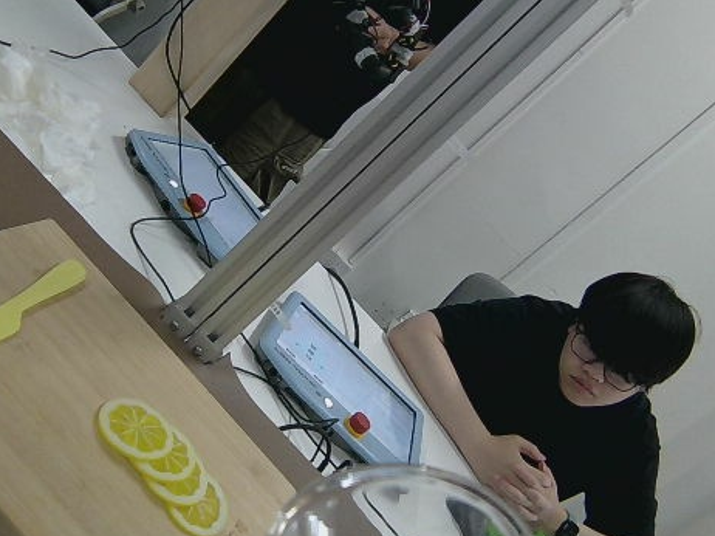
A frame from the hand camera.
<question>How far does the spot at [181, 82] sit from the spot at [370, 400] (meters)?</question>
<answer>About 0.656 m, straight-line.</answer>
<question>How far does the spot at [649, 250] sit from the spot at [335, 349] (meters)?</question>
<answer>About 1.687 m, straight-line.</answer>
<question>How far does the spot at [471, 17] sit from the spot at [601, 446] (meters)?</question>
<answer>About 1.009 m, straight-line.</answer>
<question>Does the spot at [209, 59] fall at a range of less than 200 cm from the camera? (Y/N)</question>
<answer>Y</answer>
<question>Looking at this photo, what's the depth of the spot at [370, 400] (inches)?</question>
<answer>It's roughly 42.8 in from the lens.</answer>
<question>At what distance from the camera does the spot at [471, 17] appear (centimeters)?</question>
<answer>56.6 cm from the camera.</answer>
